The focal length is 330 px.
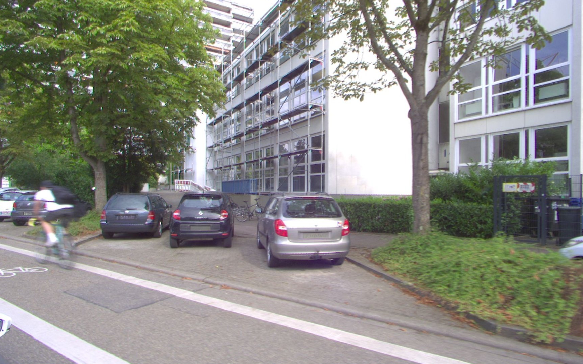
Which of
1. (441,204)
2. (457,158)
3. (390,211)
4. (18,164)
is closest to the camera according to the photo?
(441,204)

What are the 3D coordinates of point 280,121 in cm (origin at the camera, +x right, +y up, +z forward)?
(-62, 337, 1915)

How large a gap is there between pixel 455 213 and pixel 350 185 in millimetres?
6319

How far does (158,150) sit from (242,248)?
47.3 ft

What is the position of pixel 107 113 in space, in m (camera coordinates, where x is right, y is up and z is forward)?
(-7.59, 2.72, 13.94)

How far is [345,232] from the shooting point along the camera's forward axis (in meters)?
6.29

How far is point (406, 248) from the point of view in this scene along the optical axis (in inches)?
254

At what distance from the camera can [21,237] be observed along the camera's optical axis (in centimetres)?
1082

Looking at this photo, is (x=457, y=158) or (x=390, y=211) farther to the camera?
(x=457, y=158)

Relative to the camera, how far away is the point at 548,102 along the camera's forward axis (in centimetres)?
1387

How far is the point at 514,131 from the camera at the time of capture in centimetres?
1477

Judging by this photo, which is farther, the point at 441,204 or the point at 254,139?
the point at 254,139

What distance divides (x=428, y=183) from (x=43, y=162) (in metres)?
32.1

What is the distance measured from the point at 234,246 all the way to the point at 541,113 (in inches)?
544

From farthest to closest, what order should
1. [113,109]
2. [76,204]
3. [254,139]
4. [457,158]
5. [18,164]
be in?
[18,164] > [254,139] > [457,158] > [113,109] > [76,204]

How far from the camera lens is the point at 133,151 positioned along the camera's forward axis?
2010 centimetres

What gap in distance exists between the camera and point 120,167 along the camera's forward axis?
20913 mm

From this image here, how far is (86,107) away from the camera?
16.3 meters

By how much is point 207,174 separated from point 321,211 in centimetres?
2461

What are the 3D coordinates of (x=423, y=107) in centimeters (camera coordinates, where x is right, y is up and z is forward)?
(274, 149, 679)

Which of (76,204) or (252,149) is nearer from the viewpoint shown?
(76,204)

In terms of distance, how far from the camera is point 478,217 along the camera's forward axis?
9.82 m

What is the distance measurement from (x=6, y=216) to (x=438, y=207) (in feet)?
62.8
